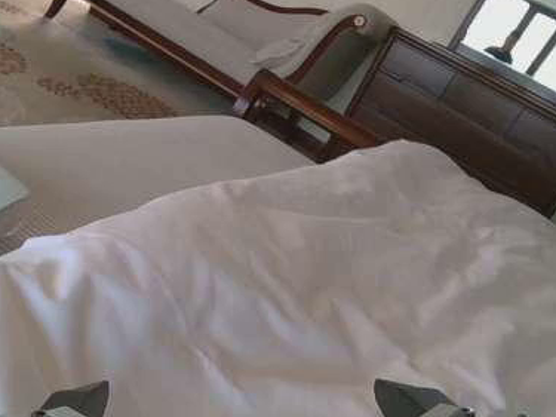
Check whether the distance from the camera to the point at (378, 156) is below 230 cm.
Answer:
yes
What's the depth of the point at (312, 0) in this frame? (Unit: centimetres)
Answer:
352.7 cm
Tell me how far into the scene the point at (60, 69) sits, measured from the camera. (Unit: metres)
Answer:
2.690 m
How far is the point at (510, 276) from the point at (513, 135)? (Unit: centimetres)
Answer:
213.0 cm
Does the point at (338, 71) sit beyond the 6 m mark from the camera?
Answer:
no
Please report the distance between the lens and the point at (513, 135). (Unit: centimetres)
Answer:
286.6 cm
